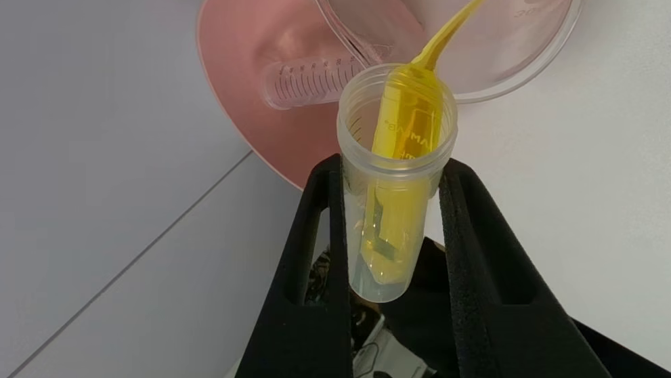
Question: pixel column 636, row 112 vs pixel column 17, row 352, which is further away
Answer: Pixel column 17, row 352.

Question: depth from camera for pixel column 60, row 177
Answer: Roughly 29.7cm.

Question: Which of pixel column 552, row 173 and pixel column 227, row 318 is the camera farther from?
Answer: Pixel column 227, row 318.

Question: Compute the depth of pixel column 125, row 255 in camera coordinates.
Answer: Roughly 38.2cm.

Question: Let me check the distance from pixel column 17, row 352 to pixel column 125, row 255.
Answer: Roughly 9.8cm.

